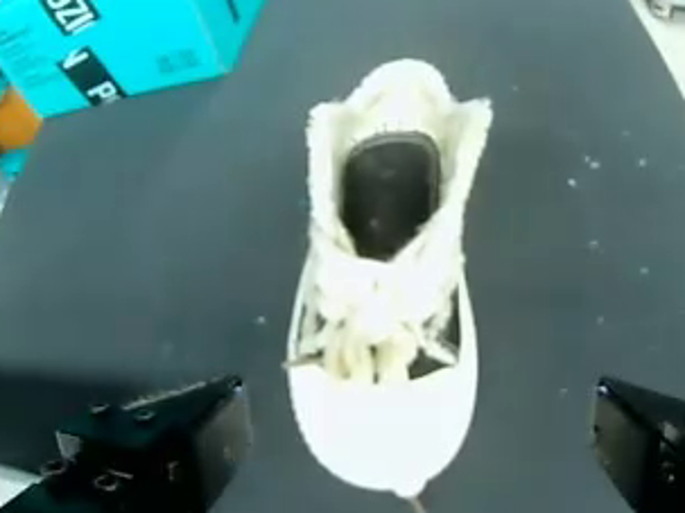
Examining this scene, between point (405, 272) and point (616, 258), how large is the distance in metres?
0.154

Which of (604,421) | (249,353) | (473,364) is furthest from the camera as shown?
(249,353)

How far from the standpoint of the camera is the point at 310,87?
1.290 feet

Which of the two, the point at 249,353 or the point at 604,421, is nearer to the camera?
the point at 604,421

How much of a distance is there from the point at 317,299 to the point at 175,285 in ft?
0.497

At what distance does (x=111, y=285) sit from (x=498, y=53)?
0.370m

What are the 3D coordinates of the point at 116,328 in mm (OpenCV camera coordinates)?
(-167, 54, 320)

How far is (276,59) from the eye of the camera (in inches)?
16.76

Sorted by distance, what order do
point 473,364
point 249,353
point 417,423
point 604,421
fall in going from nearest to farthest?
point 604,421 → point 417,423 → point 473,364 → point 249,353

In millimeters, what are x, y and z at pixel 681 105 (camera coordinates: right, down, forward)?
(272, -121, 302)

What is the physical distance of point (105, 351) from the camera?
314mm

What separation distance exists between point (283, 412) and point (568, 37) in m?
0.384

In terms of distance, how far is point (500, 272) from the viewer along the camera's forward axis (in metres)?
0.275

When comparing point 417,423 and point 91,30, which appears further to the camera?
point 91,30

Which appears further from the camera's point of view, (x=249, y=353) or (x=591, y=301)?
(x=249, y=353)

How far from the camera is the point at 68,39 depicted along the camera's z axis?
15.22 inches

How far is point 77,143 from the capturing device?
444 millimetres

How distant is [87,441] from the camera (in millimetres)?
67

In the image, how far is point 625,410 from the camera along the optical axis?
80 millimetres

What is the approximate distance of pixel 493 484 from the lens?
219 millimetres

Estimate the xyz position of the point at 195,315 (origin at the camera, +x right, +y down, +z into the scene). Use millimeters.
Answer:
(-99, 40, 311)

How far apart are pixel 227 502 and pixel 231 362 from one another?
0.087m

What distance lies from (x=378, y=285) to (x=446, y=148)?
8.2 centimetres
